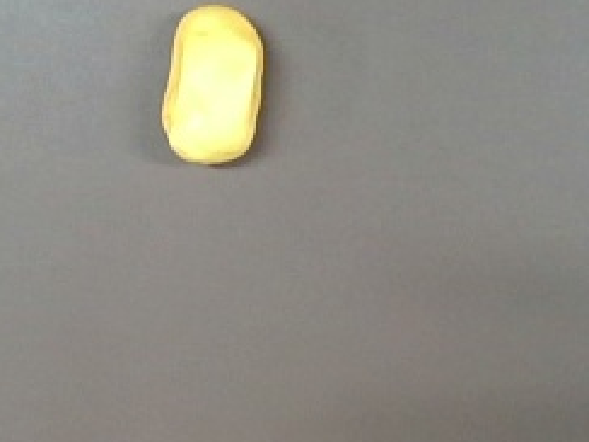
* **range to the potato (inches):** 21.6
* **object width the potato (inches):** 2.3
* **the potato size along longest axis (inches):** 3.6
